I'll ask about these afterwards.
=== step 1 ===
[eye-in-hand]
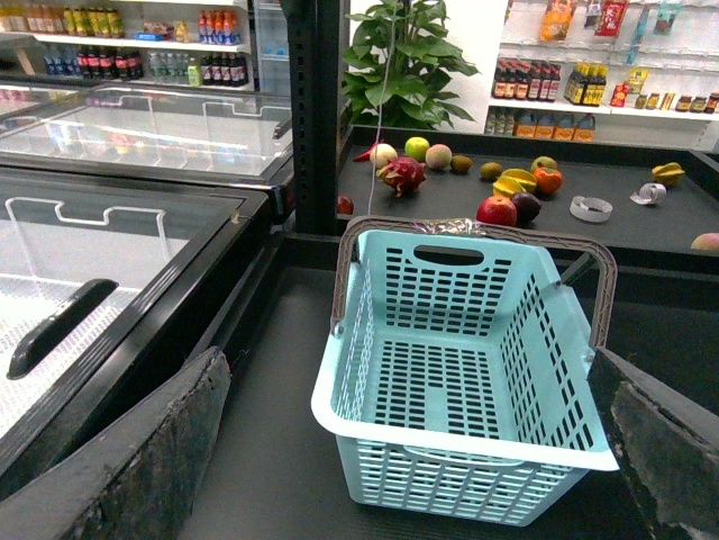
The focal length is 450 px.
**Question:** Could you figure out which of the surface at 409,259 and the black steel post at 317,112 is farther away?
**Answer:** The black steel post at 317,112, it's more distant.

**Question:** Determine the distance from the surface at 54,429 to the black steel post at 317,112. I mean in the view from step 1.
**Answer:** About 63.7 centimeters, straight-line.

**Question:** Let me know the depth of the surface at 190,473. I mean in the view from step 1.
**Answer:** It's 8.3 centimeters away.

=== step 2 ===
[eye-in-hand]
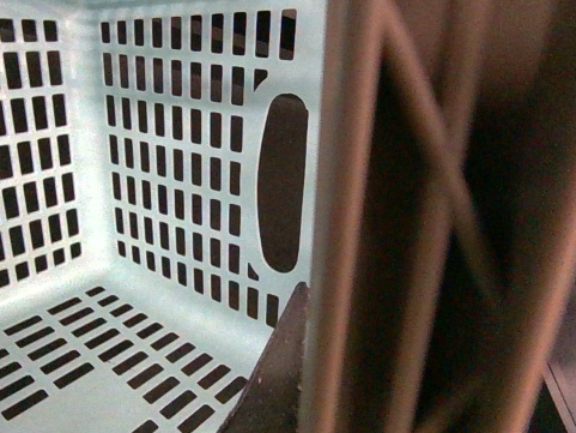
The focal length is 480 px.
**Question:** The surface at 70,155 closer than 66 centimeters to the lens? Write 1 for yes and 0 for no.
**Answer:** 1

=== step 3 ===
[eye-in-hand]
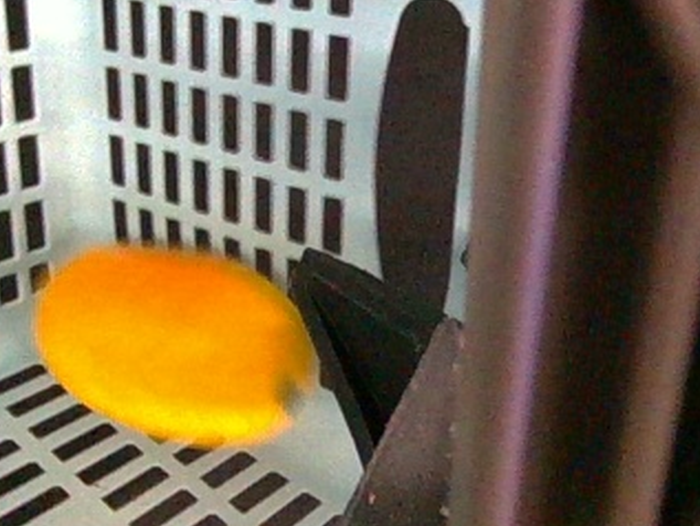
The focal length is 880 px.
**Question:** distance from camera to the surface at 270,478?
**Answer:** The depth is 29.2 centimeters.

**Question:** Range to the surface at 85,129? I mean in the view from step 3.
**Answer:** Looks like 33.1 centimeters.

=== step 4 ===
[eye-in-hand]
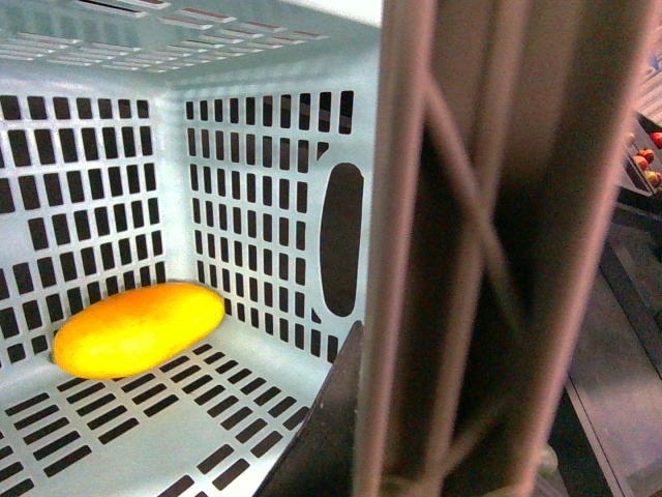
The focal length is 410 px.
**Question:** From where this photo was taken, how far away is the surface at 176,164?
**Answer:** The surface at 176,164 sits about 31.5 centimeters away.

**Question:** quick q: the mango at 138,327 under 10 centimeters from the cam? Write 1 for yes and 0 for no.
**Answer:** 0

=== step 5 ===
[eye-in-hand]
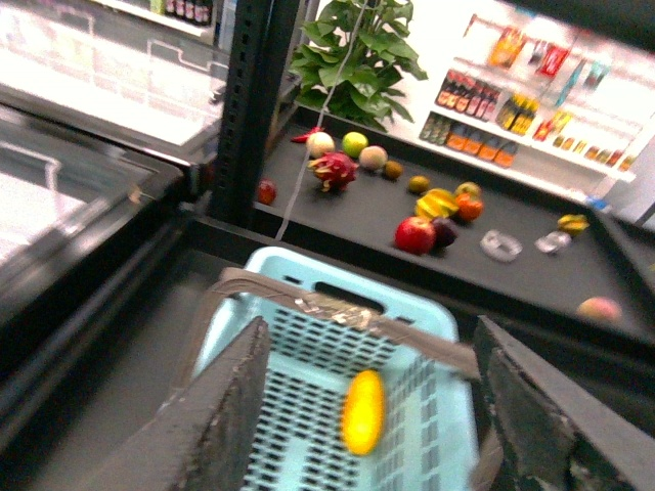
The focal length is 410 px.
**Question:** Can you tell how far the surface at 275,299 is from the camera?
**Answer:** Around 34.8 centimeters.

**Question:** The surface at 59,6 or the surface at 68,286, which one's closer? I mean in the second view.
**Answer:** The surface at 59,6 is nearer.

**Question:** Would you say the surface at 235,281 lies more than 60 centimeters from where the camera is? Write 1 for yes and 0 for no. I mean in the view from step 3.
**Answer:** 0

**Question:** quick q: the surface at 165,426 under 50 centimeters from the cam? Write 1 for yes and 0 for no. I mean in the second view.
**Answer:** 1

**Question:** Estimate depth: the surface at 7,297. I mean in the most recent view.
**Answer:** The camera is 43.5 centimeters from the surface at 7,297.

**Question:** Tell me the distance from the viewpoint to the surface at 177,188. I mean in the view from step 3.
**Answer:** Around 32.3 centimeters.

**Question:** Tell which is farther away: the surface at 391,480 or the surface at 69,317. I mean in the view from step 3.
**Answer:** The surface at 69,317 is further.

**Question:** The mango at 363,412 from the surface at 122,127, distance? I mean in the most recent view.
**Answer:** 70.4 centimeters

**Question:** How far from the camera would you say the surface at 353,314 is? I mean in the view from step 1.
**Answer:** Roughly 55.0 centimeters.

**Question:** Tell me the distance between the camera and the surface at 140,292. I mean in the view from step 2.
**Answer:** Estimated at 34.6 centimeters.

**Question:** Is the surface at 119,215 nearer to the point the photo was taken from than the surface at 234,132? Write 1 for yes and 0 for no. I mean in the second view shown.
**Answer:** 0

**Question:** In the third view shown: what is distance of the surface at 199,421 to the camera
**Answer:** Depth: 30.5 centimeters.

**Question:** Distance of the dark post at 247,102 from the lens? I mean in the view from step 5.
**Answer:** I'd estimate 67.3 centimeters.

